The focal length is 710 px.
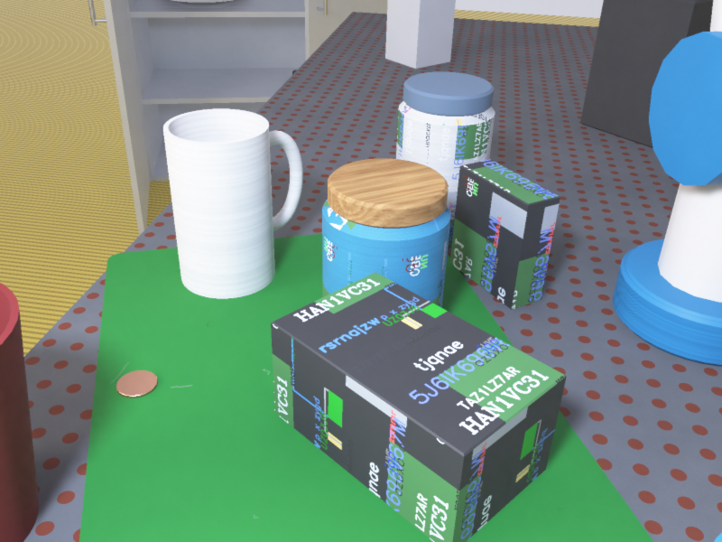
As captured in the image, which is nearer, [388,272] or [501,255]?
[388,272]

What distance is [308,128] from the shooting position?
31.49 inches

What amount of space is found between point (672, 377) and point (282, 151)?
44.9 centimetres

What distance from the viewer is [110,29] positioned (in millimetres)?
1557

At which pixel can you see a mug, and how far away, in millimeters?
(226, 199), 459 millimeters

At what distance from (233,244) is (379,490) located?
20.4cm

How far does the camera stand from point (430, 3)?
98.6 cm

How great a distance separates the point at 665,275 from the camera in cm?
46.8

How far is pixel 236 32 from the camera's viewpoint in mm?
2262

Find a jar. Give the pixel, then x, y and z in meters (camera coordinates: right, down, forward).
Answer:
[386, 226], at (0.015, -0.025, 0.402)

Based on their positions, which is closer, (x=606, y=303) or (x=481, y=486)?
(x=481, y=486)

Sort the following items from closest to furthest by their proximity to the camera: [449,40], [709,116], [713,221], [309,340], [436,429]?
[436,429] < [309,340] < [709,116] < [713,221] < [449,40]

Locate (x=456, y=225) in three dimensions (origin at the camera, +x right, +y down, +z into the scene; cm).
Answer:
(7.0, -3.4, 52.6)

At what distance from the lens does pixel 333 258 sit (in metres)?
0.428

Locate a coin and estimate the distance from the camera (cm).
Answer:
(137, 384), 41.3 cm

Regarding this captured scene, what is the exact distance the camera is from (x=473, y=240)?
0.512 meters

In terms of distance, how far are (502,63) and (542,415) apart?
831mm

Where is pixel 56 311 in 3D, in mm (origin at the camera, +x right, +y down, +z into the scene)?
(-661, 87, 1548)

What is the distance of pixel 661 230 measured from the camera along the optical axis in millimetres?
605

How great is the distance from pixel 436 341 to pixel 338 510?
94 mm

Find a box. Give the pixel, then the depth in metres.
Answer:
[503,232], 0.480 metres
